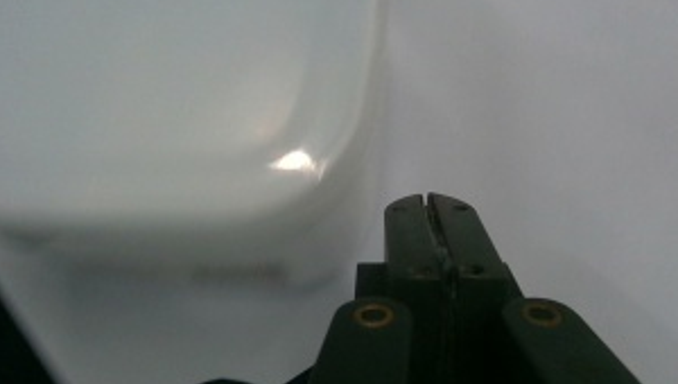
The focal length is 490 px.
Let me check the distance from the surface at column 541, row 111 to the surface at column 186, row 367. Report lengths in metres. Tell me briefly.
Approximately 0.14 meters.

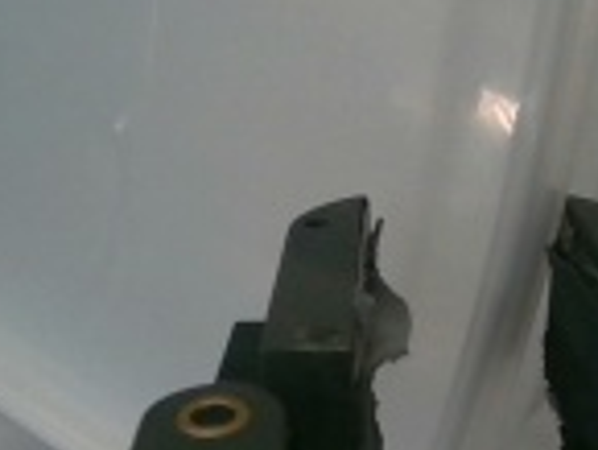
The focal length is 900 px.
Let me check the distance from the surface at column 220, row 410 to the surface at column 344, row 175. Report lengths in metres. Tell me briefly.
Approximately 0.05 meters.

